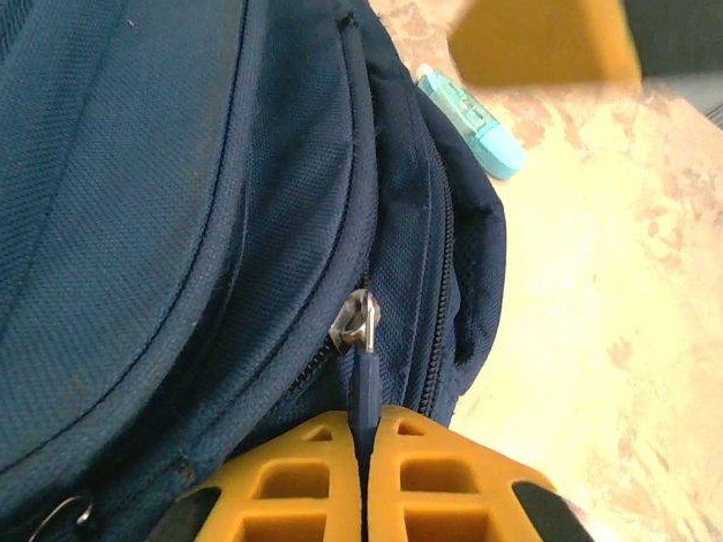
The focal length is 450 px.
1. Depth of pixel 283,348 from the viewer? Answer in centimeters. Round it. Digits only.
7
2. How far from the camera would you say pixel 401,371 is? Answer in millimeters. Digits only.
98
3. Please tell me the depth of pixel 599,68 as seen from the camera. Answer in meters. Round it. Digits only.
0.07
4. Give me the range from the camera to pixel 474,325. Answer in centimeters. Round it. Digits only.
13
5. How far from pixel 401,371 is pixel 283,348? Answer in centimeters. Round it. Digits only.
3
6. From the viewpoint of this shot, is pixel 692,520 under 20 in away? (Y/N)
Y
